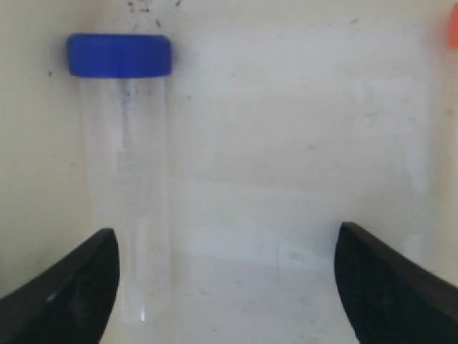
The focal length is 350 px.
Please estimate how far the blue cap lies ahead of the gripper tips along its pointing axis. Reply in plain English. Projected onto the approach axis, the distance from the fingertips to the blue cap comes to 0.016 m.
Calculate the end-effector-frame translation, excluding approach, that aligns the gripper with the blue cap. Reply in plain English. Relative to where the gripper currently aims, the blue cap lies 0.033 m to the left and 0.062 m up.
